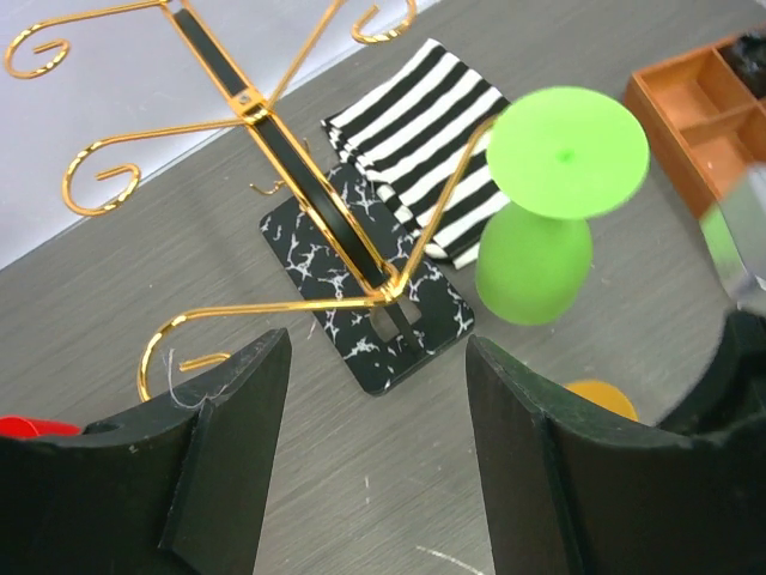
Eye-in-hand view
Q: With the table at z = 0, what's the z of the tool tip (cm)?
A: 35.0 cm
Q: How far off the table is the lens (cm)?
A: 49.3 cm
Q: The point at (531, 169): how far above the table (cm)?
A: 28.9 cm
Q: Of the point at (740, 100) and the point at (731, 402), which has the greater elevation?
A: the point at (731, 402)
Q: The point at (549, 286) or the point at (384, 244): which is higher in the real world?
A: the point at (549, 286)
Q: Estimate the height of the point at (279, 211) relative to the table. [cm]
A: 1.9 cm
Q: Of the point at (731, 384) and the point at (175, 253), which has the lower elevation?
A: the point at (175, 253)
